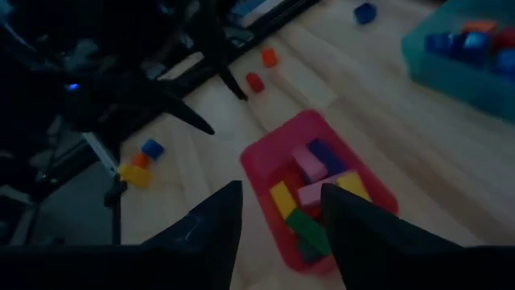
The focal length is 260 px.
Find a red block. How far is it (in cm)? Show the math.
Location: (256, 84)
Edges: (249, 73), (260, 91)
Size in the image = √((260 − 249)² + (91 − 73)²) = 21 px
Real size ≈ 4.2 cm
Depth = focal length × real size ÷ size in the image = 260 × 4.2 ÷ 21 = 52.0 cm
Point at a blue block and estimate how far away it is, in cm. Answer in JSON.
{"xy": [319, 148], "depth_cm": 37.7}
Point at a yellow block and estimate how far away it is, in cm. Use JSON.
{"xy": [282, 196], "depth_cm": 36.2}
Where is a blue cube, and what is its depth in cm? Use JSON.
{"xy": [364, 13], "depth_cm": 51.7}
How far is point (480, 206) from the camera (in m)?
0.273
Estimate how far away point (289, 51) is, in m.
0.580
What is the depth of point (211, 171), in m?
0.475
